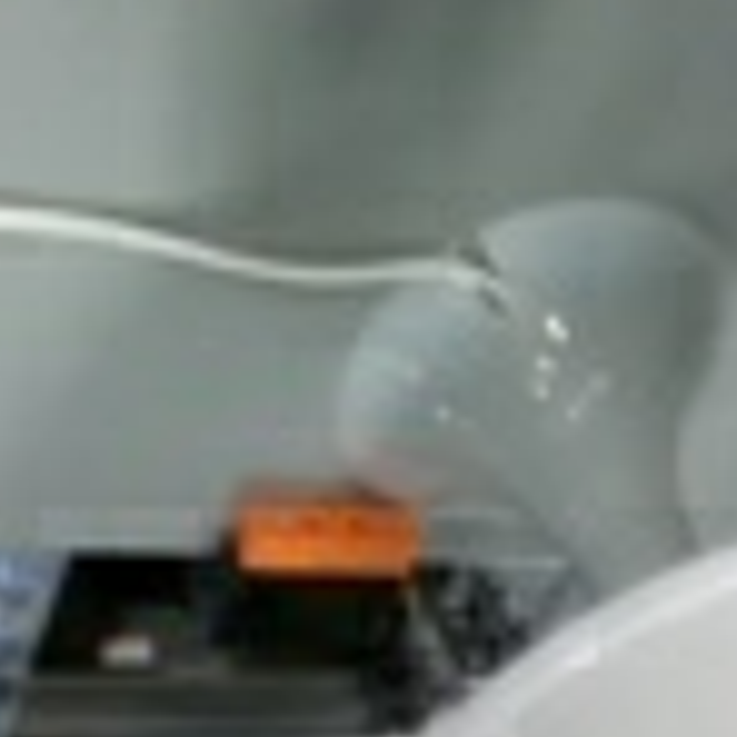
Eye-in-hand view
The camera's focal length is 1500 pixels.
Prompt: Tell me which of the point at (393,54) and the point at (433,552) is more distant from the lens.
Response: The point at (433,552).

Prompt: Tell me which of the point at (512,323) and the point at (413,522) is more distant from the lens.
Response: The point at (413,522).

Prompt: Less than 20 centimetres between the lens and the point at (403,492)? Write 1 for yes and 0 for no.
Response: 0

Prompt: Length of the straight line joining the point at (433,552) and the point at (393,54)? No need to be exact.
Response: Roughly 19 centimetres.

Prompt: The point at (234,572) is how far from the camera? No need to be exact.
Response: Roughly 47 centimetres.

